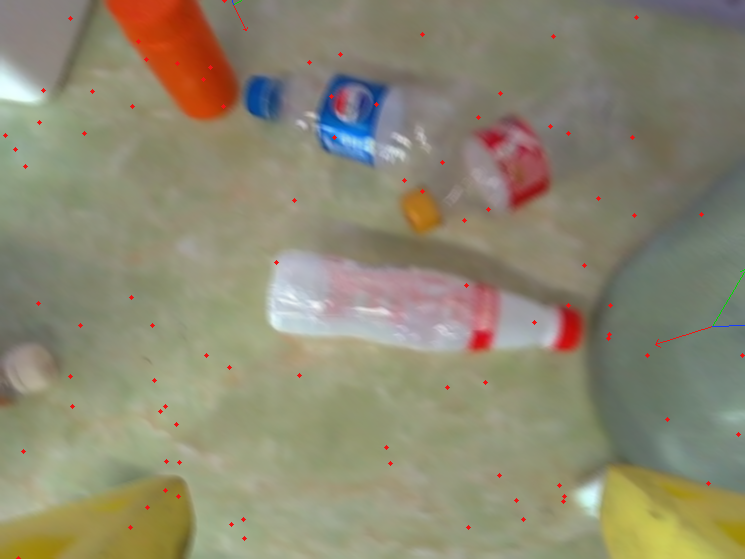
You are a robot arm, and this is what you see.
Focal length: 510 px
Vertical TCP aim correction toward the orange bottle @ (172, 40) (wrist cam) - Up.
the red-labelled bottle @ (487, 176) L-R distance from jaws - Right 0.06m.
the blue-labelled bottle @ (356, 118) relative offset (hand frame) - Left 0.02m, up 0.04m, forward 0.29m.
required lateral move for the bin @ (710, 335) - Right.
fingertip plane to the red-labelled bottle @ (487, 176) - 0.27m.
